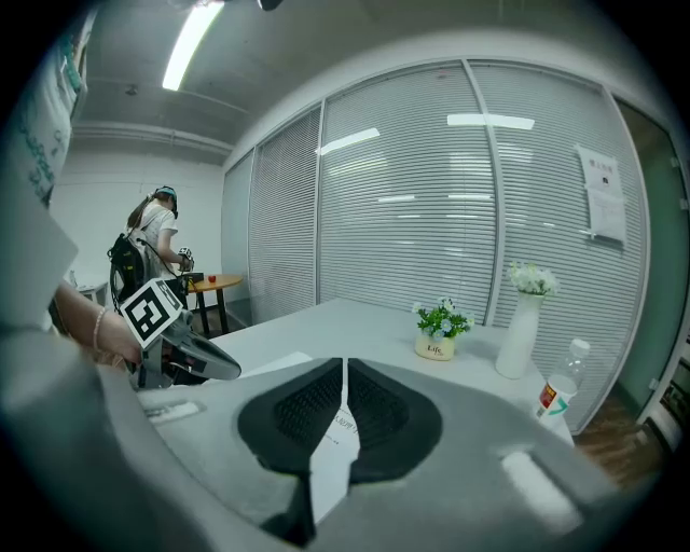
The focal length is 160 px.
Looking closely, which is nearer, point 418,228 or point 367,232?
point 418,228

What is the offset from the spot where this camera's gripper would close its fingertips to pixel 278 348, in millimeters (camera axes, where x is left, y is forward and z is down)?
(212, 375, 183)

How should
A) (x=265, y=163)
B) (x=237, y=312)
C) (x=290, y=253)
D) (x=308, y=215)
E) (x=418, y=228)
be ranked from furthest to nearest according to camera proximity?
(x=237, y=312), (x=265, y=163), (x=290, y=253), (x=308, y=215), (x=418, y=228)

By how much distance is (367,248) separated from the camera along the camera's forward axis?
0.996 m

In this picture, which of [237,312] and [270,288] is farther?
[237,312]

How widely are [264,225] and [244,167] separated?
1.145 m

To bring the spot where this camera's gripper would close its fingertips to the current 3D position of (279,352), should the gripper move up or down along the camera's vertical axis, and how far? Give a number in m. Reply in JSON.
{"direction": "down", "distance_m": 0.186}

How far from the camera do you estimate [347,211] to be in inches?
40.97

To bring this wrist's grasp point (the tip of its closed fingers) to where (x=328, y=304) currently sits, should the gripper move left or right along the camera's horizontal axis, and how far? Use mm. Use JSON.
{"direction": "left", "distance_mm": 101}

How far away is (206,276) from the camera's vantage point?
1.717 m

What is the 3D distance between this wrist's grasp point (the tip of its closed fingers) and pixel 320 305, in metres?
0.855

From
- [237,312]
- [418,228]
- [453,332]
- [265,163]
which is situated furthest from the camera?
[237,312]

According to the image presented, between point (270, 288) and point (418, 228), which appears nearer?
point (418, 228)

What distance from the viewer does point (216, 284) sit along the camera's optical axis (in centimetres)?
140.8

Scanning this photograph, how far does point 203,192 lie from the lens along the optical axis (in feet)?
6.670

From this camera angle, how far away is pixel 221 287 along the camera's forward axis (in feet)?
4.471

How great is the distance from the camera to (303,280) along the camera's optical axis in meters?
1.318

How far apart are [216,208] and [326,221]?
247.7 centimetres

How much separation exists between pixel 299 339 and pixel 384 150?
1.133 metres

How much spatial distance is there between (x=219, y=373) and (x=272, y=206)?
163.5 centimetres

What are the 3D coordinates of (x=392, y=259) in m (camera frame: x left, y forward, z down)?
(-0.271, 0.915, -0.098)

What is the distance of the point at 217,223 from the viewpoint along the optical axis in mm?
2287

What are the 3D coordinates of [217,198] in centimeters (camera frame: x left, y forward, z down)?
(223.1, 223.1, -134.2)

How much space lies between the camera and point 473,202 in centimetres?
65.1

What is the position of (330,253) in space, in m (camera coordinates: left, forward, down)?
(0.111, 1.150, -0.160)

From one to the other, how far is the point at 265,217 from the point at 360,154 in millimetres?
1131

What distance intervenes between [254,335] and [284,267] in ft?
3.175
